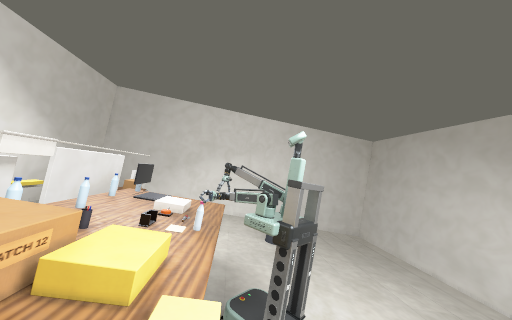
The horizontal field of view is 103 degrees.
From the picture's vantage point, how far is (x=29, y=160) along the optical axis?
12.254 feet

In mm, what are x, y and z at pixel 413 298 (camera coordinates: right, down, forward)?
(2228, 1959, 2917)

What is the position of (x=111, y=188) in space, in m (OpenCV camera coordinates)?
(-1.627, 0.321, 2.322)

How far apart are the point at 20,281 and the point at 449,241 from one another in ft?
18.018

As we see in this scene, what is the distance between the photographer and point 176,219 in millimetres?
1918

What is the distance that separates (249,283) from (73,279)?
2.140m

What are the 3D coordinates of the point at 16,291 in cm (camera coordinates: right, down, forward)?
(-82.3, 45.2, 70.9)

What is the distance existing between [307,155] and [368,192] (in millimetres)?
2178

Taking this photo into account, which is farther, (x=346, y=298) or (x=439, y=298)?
(x=439, y=298)

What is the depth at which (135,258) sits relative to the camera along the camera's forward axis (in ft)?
2.735

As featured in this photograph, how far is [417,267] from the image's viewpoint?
4.322 m

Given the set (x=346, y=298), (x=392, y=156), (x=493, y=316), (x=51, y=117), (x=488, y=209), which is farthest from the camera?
(x=392, y=156)

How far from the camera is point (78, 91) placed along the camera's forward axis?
4512mm

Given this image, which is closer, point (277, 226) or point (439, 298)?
point (277, 226)

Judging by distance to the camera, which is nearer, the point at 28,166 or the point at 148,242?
the point at 148,242

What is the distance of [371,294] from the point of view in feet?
9.182

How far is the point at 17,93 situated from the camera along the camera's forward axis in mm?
3327

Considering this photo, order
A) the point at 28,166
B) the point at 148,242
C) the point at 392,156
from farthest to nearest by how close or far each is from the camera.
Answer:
the point at 392,156 > the point at 28,166 > the point at 148,242

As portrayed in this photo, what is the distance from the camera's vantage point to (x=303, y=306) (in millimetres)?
1623

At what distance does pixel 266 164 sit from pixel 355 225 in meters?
3.351

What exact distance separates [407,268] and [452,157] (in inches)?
94.11

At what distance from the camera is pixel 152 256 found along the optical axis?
902 mm

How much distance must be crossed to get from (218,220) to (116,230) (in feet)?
3.840
